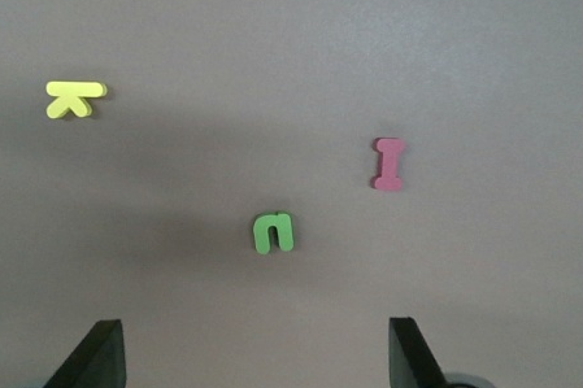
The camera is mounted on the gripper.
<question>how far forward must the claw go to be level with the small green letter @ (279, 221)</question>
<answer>About 14.1 cm along the axis.</answer>
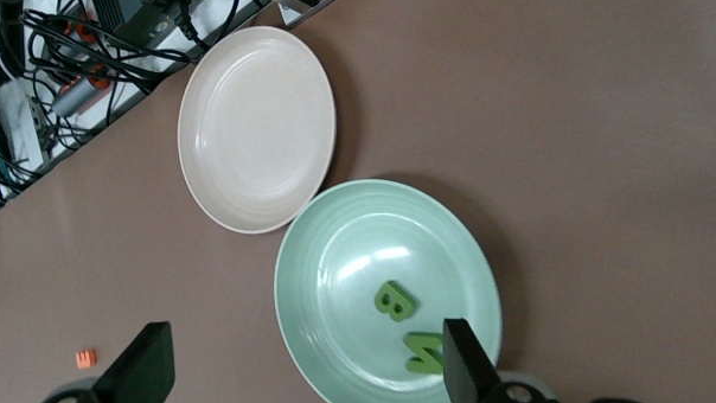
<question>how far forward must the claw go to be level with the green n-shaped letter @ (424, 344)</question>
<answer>About 18.2 cm along the axis.</answer>
